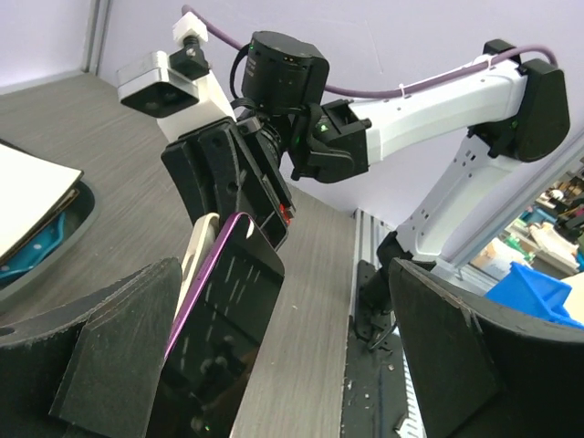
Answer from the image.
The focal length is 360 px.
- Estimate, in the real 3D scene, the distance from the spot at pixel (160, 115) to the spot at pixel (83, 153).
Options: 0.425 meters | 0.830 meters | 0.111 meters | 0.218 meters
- 0.425 meters
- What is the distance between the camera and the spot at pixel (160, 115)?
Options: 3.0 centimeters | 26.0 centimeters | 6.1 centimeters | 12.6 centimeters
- 26.0 centimeters
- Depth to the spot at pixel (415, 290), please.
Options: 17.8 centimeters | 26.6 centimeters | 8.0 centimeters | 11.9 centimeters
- 11.9 centimeters
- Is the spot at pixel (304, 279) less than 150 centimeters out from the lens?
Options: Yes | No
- Yes
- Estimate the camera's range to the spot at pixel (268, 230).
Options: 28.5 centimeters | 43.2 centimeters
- 28.5 centimeters
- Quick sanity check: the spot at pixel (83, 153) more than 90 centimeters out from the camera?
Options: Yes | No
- No
